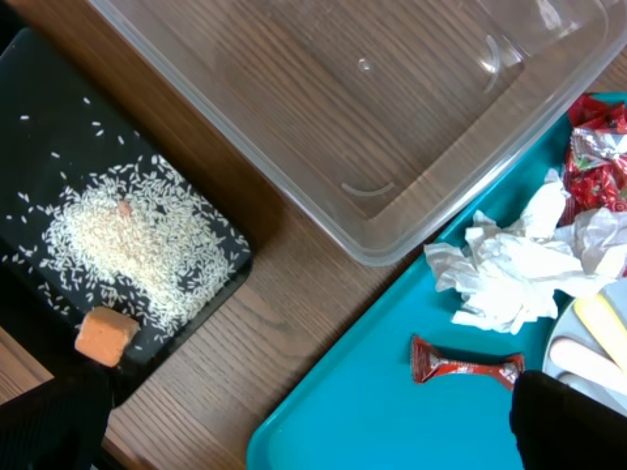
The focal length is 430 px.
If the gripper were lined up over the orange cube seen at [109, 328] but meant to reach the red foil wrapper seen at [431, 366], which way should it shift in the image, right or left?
Right
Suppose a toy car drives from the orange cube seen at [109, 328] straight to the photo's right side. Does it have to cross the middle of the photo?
Yes
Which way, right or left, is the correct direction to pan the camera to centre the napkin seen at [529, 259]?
Right
